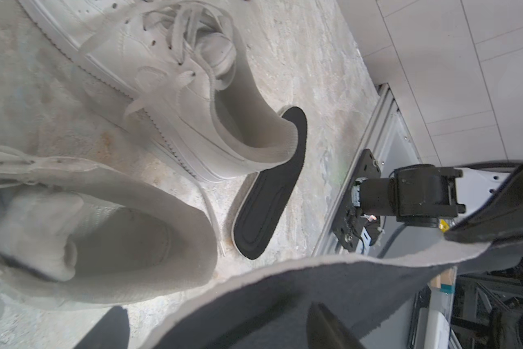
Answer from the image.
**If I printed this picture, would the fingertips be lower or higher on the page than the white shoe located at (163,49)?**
In the picture, the fingertips appear lower than the white shoe located at (163,49).

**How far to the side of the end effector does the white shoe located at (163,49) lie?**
0.042 metres left, roughly.

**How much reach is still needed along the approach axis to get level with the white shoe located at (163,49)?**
About 0.147 metres along the axis.

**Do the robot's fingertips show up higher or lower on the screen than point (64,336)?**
The robot's fingertips are higher in the photo.

